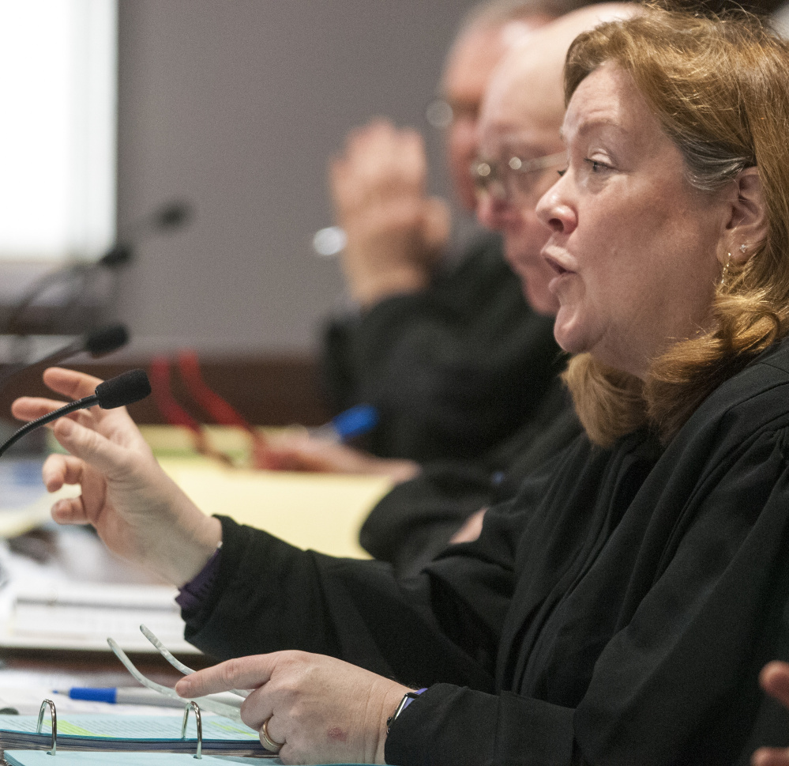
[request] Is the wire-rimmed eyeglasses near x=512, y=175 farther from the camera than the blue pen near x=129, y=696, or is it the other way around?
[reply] The wire-rimmed eyeglasses.
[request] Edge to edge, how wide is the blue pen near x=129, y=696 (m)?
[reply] roughly 0.013 meters
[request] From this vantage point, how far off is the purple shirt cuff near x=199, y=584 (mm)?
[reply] It's about 1210 millimeters away.
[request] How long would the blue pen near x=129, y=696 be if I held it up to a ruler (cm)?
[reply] 13.7 centimeters.
